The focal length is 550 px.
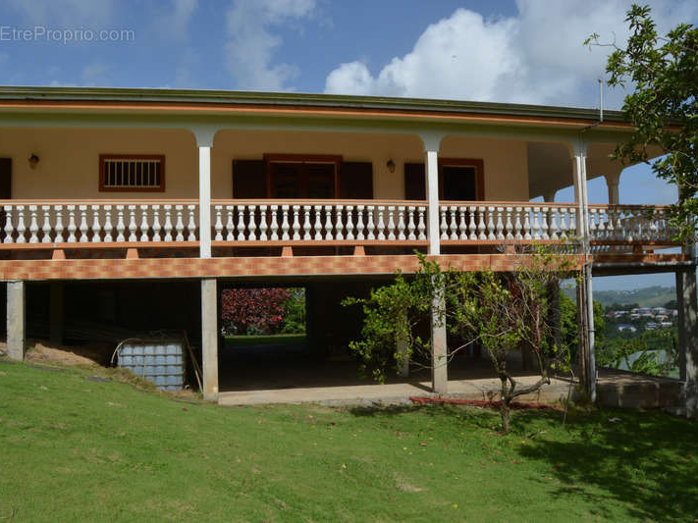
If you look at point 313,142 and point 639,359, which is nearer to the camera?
point 313,142

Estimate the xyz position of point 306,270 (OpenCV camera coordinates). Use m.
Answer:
(-0.66, 0.14, 8.60)

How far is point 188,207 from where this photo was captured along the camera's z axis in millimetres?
8433

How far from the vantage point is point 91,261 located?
8.22 metres

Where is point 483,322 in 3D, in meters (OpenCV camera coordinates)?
(1.84, 0.83, 7.42)

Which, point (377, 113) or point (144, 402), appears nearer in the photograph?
point (144, 402)

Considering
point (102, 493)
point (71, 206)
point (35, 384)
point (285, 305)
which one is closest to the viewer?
point (102, 493)

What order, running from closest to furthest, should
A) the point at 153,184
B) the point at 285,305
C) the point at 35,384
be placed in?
the point at 35,384 < the point at 153,184 < the point at 285,305

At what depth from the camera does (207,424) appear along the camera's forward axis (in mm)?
6481

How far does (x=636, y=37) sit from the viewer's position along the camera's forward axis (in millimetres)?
7737

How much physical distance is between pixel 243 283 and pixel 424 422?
648cm

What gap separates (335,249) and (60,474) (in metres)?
7.06

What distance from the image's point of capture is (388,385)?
9749 mm

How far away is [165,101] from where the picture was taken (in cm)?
823

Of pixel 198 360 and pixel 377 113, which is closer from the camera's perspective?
pixel 377 113

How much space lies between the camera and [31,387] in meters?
6.39

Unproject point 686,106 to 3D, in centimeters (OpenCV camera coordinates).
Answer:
(478, -219, 765)

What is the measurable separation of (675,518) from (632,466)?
1.55 m

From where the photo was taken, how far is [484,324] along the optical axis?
7530 mm

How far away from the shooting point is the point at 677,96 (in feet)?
25.0

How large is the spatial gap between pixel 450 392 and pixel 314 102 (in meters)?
5.20

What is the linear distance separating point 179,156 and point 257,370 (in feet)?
15.2

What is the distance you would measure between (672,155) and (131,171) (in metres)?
8.99
